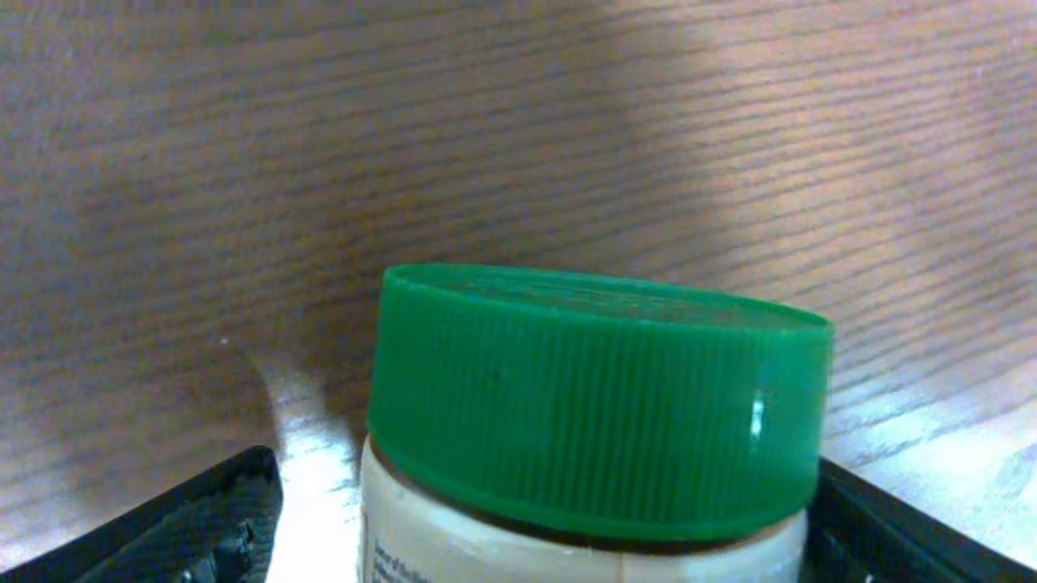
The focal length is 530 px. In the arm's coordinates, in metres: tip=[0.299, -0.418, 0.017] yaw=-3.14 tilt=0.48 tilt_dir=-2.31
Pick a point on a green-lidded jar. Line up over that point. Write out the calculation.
Green-lidded jar: at (592, 404)
Where the gripper would land: (483, 434)
Offset right in the picture ~ -0.003 m
Offset up in the picture ~ 0.025 m
Picture right, in the arm's axes = (cos(yaw), sin(yaw)) = (cos(-3.14), sin(-3.14)) = (-1.000, -0.002)
Picture up, in the arm's axes = (-sin(yaw), cos(yaw)) = (0.002, -1.000)
Move = offset right * picture right + offset up * picture up = -0.003 * (-1.000, -0.002) + 0.025 * (0.002, -1.000) = (0.003, -0.025) m
Goal = tip + move = (0.299, -0.418) + (0.003, -0.025) = (0.302, -0.443) m
Length of the move = sqrt(0.003**2 + (-0.025)**2) = 0.025 m
Already lined up (within 0.02 m)? 0.025 >= 0.02, so no
